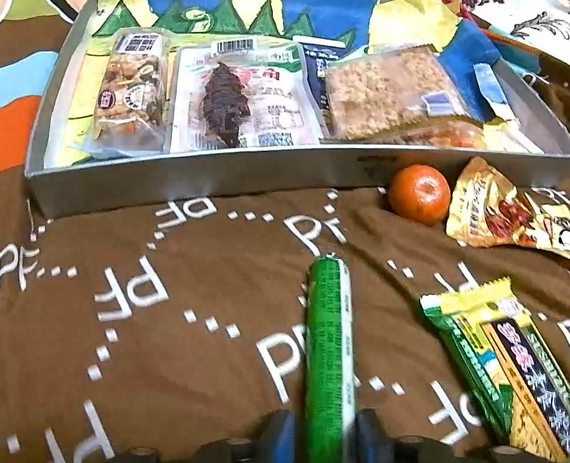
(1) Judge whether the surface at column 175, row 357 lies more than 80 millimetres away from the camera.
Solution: Yes
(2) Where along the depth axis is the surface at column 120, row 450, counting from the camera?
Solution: 115 millimetres
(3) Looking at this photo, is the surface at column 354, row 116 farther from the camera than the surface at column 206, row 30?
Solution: No
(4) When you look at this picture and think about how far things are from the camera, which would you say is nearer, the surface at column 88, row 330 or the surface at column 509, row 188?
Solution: The surface at column 88, row 330
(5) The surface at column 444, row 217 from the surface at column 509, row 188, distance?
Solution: 56 millimetres
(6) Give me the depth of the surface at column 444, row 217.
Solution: 239 millimetres
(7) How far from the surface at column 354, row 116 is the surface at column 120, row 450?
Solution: 200 millimetres
